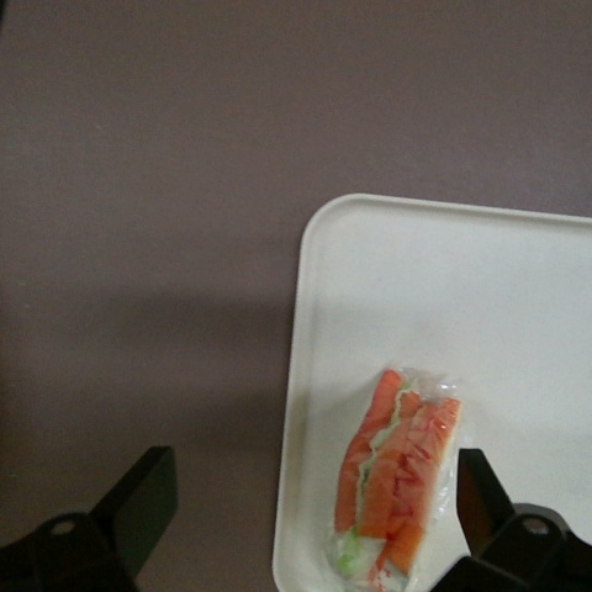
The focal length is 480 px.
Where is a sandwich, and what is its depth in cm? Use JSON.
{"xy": [396, 482], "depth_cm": 22.3}
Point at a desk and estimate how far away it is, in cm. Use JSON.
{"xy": [120, 222], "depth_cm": 29.6}
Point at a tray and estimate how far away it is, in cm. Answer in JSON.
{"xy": [550, 321], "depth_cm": 28.9}
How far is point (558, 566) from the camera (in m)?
0.095
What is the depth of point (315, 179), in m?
0.289
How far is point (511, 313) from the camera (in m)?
0.289
